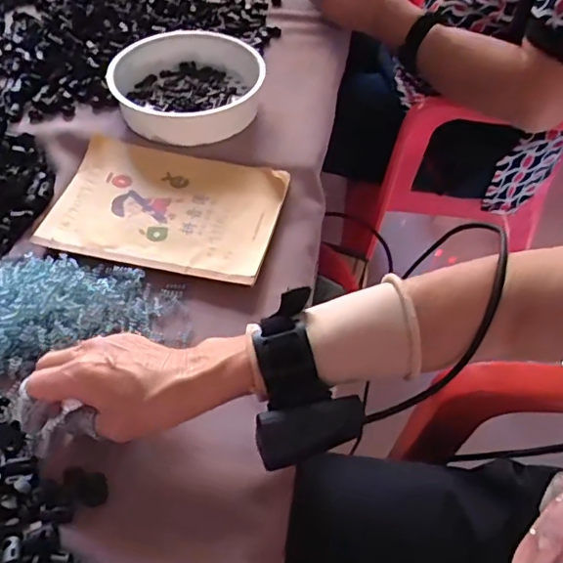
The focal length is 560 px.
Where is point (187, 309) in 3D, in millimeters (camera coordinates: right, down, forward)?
(-81, 24, 481)

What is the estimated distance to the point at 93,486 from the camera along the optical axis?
0.38m

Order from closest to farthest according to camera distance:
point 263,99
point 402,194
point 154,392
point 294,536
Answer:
point 154,392 → point 294,536 → point 263,99 → point 402,194

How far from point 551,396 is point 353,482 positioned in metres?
0.17

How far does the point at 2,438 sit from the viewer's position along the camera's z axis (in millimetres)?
397

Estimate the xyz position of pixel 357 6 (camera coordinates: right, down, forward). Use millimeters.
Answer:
(101, -366, 746)

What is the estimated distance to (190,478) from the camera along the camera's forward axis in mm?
397

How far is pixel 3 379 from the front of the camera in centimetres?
43.5

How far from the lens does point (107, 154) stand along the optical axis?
0.57 m

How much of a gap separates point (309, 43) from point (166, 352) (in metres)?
0.54

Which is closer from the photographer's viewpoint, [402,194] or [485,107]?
[485,107]

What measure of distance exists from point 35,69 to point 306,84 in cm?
31.3

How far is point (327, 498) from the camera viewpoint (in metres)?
0.45

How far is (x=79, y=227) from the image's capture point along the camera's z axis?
0.52 metres

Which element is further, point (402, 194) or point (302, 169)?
point (402, 194)

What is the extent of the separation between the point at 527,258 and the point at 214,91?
41.9 centimetres

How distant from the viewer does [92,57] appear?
2.110 feet

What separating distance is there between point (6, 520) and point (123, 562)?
79 mm

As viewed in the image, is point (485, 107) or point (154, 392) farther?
point (485, 107)

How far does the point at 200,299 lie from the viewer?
0.49 metres

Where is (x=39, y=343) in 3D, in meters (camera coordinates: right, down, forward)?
(-0.190, 0.049, 0.441)

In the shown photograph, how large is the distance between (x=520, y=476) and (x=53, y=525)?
381mm

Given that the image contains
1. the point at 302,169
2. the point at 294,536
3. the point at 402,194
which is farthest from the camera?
the point at 402,194
